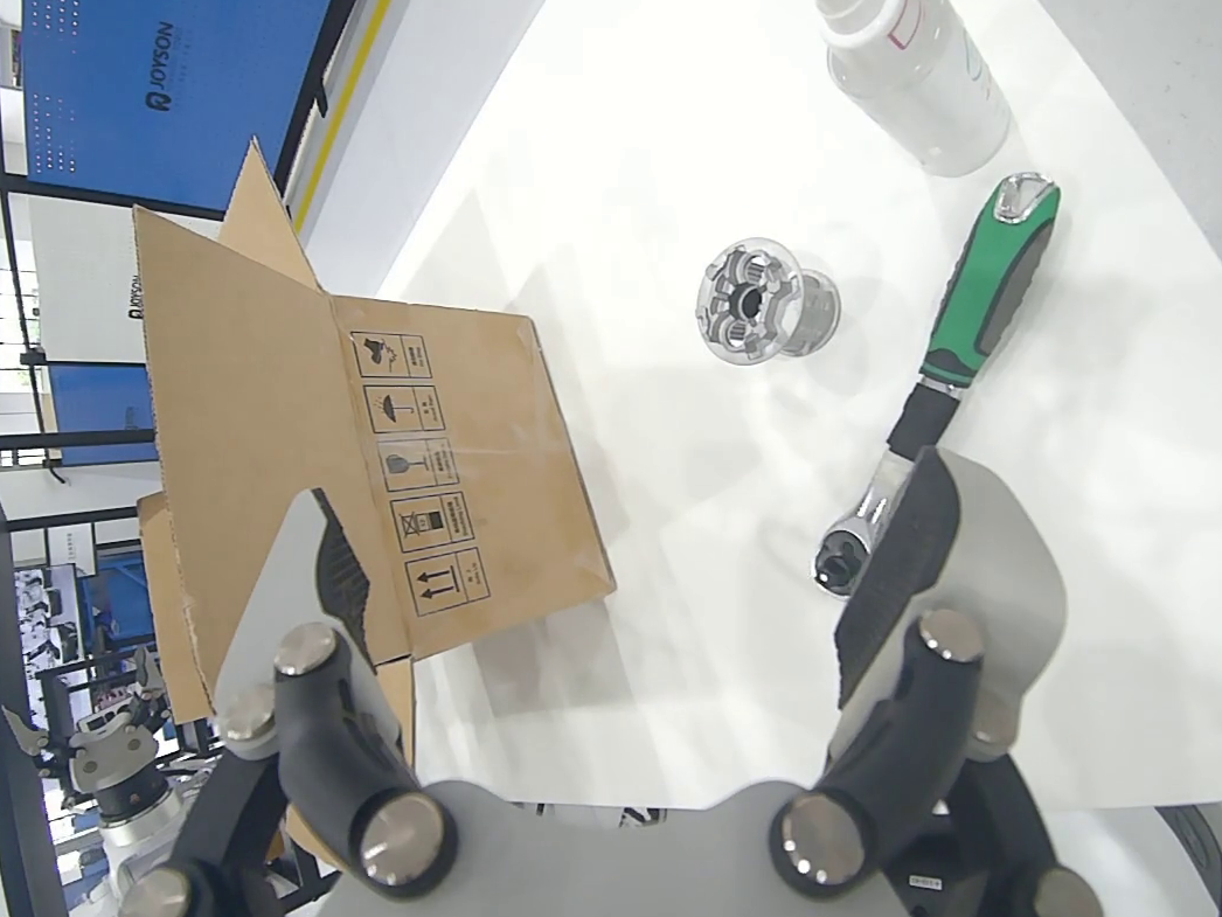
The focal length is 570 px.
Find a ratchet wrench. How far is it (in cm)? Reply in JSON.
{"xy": [983, 280], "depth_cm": 21.7}
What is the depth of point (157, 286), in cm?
24.2
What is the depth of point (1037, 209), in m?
0.203
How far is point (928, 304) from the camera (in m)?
0.259
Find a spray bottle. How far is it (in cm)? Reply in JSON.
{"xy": [917, 69], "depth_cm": 17.1}
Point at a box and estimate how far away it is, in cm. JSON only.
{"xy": [426, 422], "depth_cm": 36.9}
